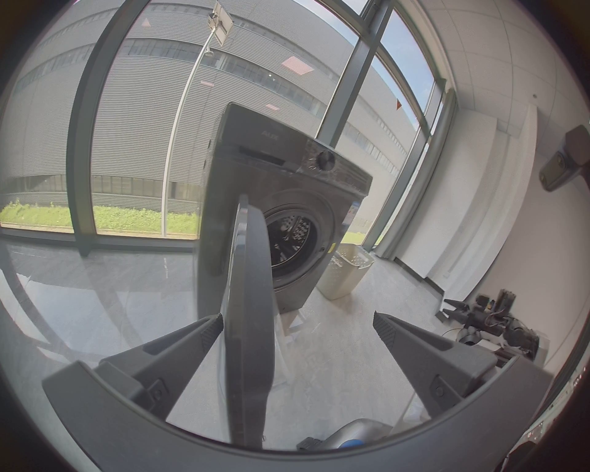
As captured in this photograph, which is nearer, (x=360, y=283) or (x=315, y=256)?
(x=315, y=256)

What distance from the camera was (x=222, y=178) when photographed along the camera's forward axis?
13.15 inches

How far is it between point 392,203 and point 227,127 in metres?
2.31

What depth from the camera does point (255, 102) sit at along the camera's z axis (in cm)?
74.2

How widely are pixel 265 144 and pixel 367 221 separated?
1.97m

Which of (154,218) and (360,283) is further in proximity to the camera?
(360,283)

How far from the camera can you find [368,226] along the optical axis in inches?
82.43

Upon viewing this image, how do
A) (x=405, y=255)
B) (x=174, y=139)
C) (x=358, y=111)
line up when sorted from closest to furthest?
(x=174, y=139)
(x=358, y=111)
(x=405, y=255)

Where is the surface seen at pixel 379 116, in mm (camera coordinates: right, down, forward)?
(780, -1088, 1144)

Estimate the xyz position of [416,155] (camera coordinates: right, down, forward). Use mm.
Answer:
(1694, -1111, 1744)

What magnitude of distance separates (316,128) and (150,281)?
1.42 m

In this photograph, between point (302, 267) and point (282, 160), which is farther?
point (302, 267)

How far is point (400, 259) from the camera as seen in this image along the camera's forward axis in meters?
2.33

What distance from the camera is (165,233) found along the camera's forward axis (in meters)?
0.89

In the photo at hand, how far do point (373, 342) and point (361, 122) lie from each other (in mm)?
1651

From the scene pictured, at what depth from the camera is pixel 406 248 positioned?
224.9cm

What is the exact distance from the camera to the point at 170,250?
2.938 ft

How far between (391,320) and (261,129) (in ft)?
1.28

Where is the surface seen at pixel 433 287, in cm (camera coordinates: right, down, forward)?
(227.2, 86.3, 202.9)

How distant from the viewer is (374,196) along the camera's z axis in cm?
179.0

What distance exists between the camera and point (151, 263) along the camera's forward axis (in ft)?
2.47

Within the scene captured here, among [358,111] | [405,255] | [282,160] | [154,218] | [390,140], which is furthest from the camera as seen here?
[405,255]

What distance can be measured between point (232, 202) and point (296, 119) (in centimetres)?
87.7
